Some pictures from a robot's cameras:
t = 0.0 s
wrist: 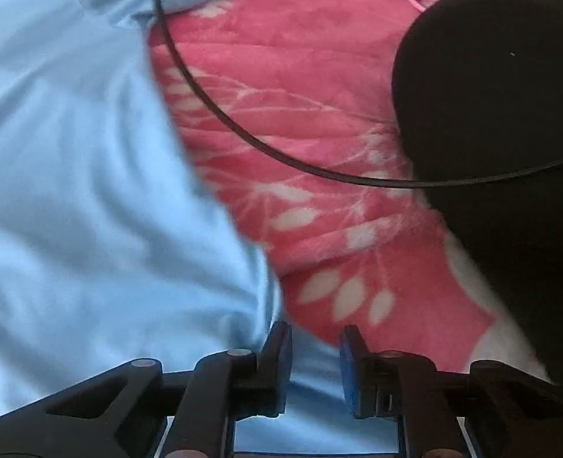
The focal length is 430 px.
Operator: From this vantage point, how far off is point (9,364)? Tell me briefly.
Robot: Looking through the camera, point (9,364) is about 13.9 centimetres away.
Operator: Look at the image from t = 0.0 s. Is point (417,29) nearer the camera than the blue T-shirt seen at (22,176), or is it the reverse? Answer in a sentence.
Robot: Between point (417,29) and the blue T-shirt seen at (22,176), the lens is nearest to the blue T-shirt seen at (22,176).
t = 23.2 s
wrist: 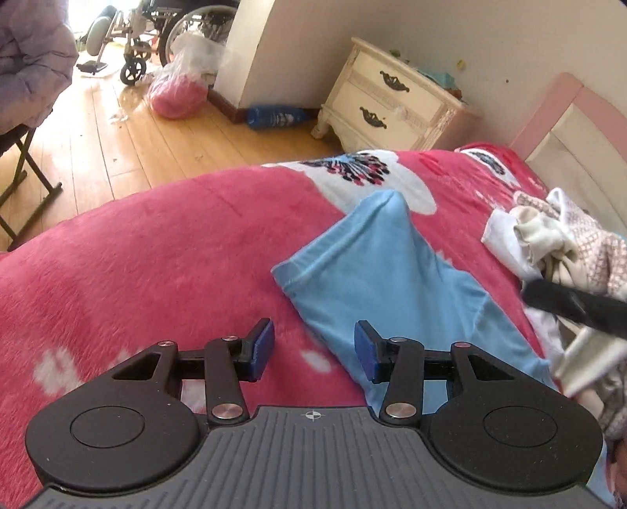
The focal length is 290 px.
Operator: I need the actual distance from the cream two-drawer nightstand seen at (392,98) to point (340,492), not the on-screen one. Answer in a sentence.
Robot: Point (340,492) lies at a distance from the cream two-drawer nightstand seen at (392,98) of about 116.7 centimetres.
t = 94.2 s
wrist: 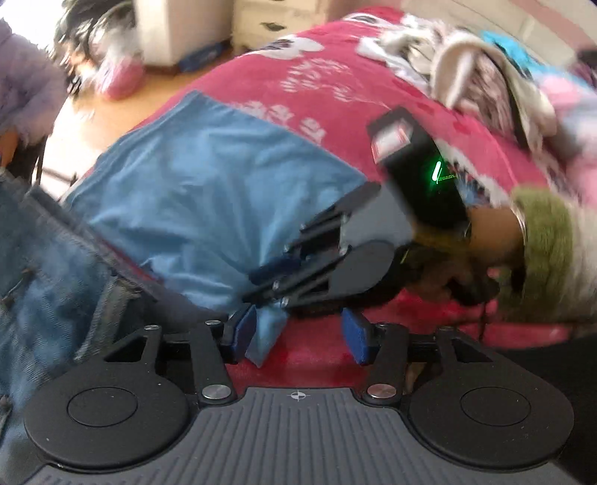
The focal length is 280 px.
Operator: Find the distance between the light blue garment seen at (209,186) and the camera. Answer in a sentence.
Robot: In camera coordinates, the light blue garment seen at (209,186) has a depth of 27.4 centimetres.
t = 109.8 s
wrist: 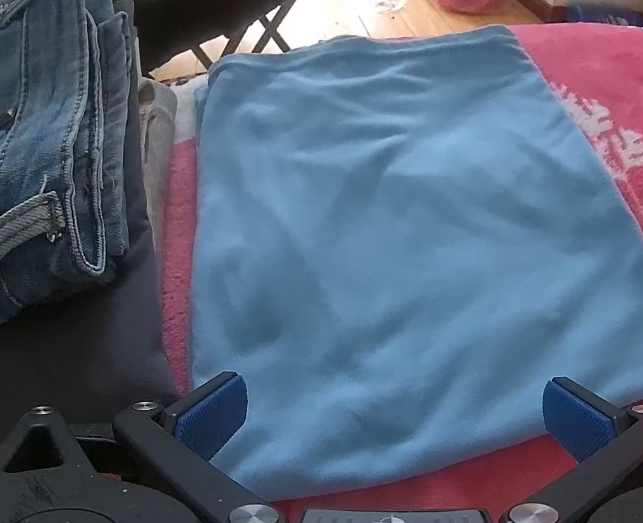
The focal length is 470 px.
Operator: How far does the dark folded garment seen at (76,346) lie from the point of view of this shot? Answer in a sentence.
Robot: In camera coordinates, the dark folded garment seen at (76,346) has a depth of 15.4 centimetres.
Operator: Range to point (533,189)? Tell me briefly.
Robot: The picture puts point (533,189) at a depth of 24.3 centimetres.
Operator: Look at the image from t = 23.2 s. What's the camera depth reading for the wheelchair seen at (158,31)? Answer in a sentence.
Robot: The wheelchair seen at (158,31) appears at a camera distance of 94.4 centimetres.
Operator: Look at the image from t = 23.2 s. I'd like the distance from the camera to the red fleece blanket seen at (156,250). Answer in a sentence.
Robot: The picture puts the red fleece blanket seen at (156,250) at a depth of 16.1 centimetres.
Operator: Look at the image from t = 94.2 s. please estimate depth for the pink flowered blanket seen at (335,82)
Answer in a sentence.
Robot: The camera sees the pink flowered blanket seen at (335,82) at a depth of 44.7 centimetres.
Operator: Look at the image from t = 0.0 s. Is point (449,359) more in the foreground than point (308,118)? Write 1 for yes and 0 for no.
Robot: 1
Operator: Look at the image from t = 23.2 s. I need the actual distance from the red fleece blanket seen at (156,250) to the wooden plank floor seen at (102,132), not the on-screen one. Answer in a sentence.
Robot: The direct distance between the red fleece blanket seen at (156,250) and the wooden plank floor seen at (102,132) works out to 112.6 centimetres.
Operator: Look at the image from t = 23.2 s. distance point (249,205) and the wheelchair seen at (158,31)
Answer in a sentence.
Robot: The 3D distance between point (249,205) and the wheelchair seen at (158,31) comes to 146.2 centimetres.
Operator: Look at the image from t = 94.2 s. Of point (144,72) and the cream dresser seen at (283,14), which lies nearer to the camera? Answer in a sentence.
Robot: Weighing point (144,72) against the cream dresser seen at (283,14) for camera distance, the nearer is the cream dresser seen at (283,14).
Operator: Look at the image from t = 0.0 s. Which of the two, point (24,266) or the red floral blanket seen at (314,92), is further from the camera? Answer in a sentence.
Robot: Of point (24,266) and the red floral blanket seen at (314,92), the more distant from the viewpoint is the red floral blanket seen at (314,92).
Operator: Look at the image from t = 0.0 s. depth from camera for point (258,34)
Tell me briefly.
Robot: Looking through the camera, point (258,34) is about 26.7 centimetres away.
